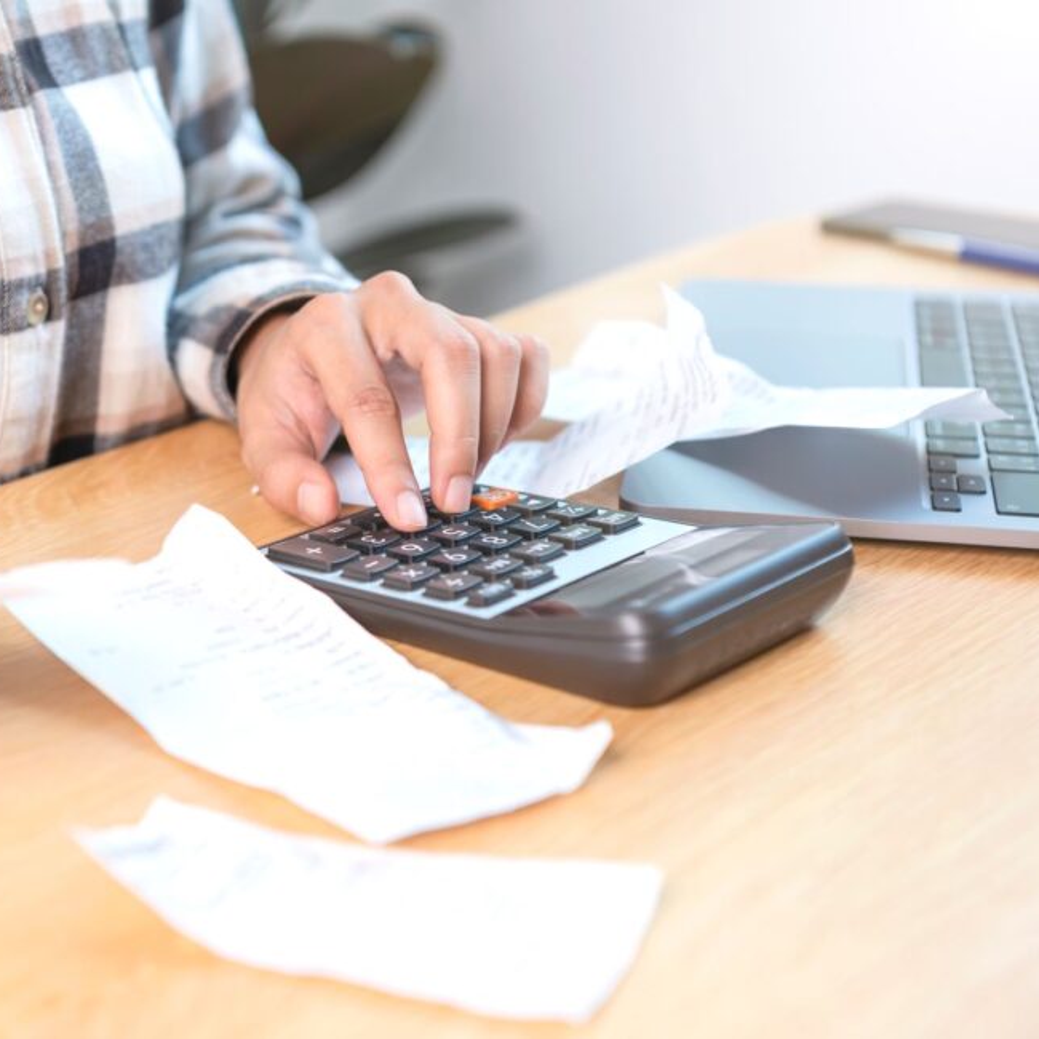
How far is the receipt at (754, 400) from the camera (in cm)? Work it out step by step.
Edges: (570, 359), (1006, 415)
Real span ≈ 19.0 cm
Span in the image = sqrt((1006 - 570)^2 + (415 - 359)^2) = 440 px
Focal length ≈ 1600 px
Depth = focal length * real span / span in the image = 1600 * 19.0 / 440 = 69.1 cm
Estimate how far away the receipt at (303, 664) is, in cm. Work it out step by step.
Edges: (12, 604), (609, 740)
Real span ≈ 18.4 cm
Span in the image = sqrt((609 - 12)^2 + (740 - 604)^2) = 612 px
Depth = focal length * real span / span in the image = 1600 * 18.4 / 612 = 48.1 cm
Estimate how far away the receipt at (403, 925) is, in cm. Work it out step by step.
Edges: (74, 836), (655, 918)
Real span ≈ 14.1 cm
Span in the image = sqrt((655 - 74)^2 + (918 - 836)^2) = 587 px
Depth = focal length * real span / span in the image = 1600 * 14.1 / 587 = 38.4 cm
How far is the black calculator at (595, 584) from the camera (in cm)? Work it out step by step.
Edges: (262, 551), (825, 610)
Real span ≈ 18.4 cm
Span in the image = sqrt((825 - 262)^2 + (610 - 551)^2) = 566 px
Depth = focal length * real span / span in the image = 1600 * 18.4 / 566 = 52.0 cm
